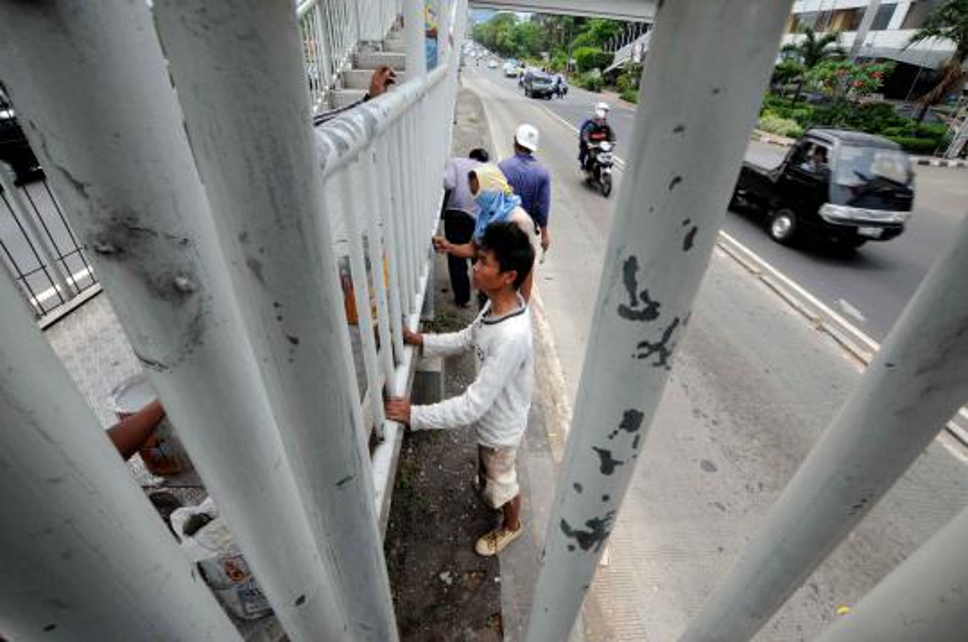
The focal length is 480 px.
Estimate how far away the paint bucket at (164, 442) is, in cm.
170.0
